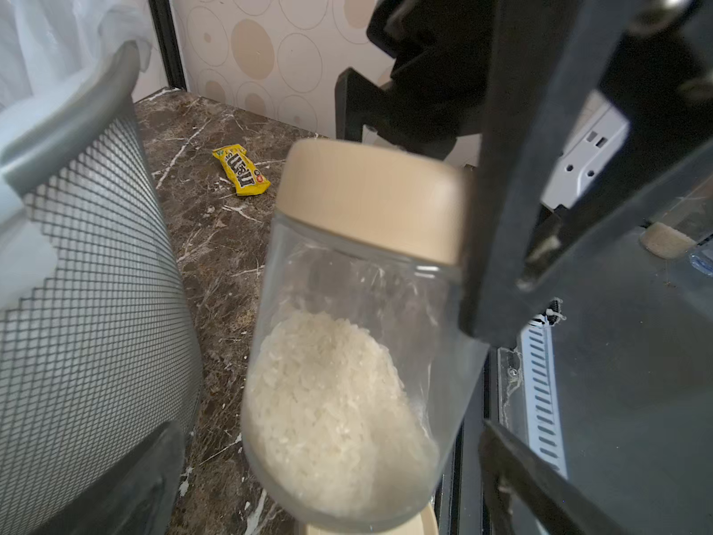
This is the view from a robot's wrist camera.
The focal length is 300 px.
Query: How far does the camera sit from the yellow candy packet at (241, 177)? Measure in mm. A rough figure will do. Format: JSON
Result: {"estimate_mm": 487}
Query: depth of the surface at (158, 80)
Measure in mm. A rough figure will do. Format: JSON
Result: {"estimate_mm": 672}
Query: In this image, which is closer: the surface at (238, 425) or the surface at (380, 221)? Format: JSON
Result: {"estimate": "surface at (380, 221)"}
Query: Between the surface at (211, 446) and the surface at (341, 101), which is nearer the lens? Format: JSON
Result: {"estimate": "surface at (341, 101)"}
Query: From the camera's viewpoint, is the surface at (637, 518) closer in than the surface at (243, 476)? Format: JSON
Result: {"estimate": false}
